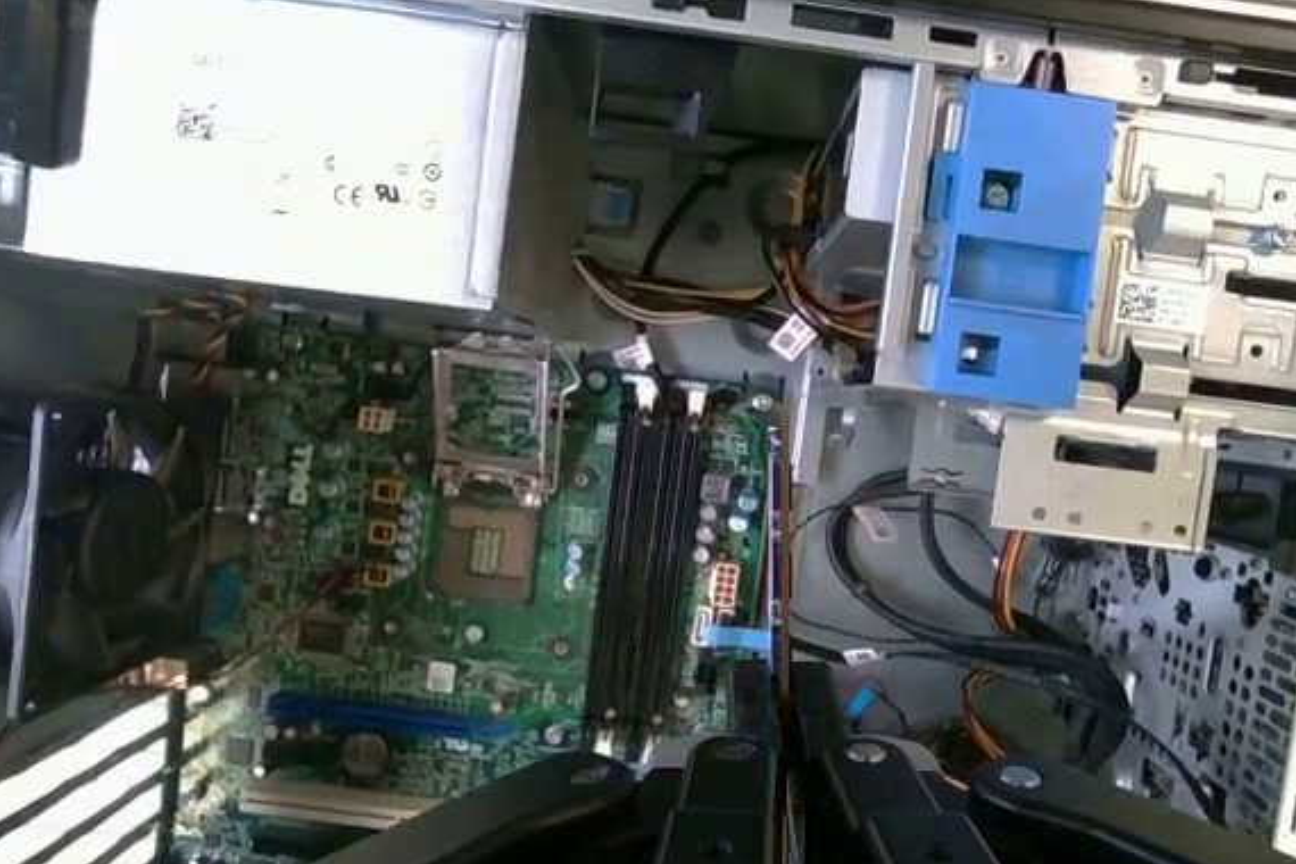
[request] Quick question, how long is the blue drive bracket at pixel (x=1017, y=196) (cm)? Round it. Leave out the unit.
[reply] 8
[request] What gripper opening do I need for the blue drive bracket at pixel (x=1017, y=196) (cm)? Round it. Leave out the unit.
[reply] 4
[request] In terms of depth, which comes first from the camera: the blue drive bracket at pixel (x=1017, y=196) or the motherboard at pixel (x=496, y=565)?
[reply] blue drive bracket
